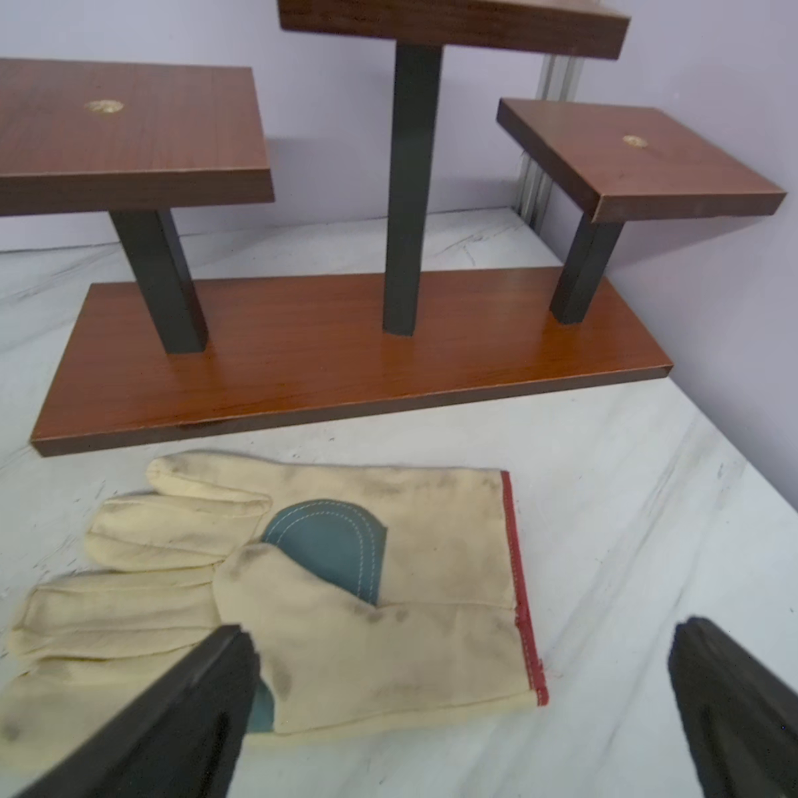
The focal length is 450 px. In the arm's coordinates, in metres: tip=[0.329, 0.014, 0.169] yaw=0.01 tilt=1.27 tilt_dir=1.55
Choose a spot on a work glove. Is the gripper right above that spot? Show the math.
Work glove: at (362, 566)
Spot straight below the gripper: (423, 774)
Offset right in the image ≈ -0.040 m
Offset up in the image ≈ 0.081 m
Image right, in the arm's axes = (cos(yaw), sin(yaw)) = (cos(0.01), sin(0.01)) = (1.000, 0.010)
Image up, in the arm's axes = (-sin(yaw), cos(yaw)) = (-0.010, 1.000)
Move = offset right · image right + offset up · image up = -0.040 · (1.000, 0.010) + 0.081 · (-0.010, 1.000) = (-0.041, 0.081) m
Target = tip + move = (0.329, 0.014) + (-0.041, 0.081) = (0.288, 0.095) m
Distance to move = √((-0.041)² + 0.081²) = 0.091 m
Lined up (within 0.02 m)? 0.091 ≥ 0.02, so no
